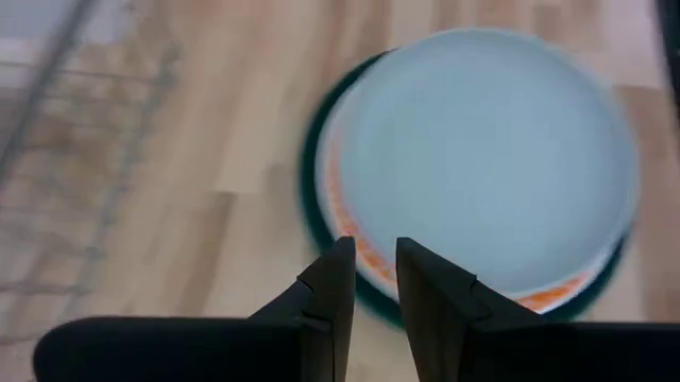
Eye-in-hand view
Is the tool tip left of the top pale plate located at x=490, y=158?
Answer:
Yes
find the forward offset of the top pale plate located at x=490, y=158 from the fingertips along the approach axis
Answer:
About 166 mm
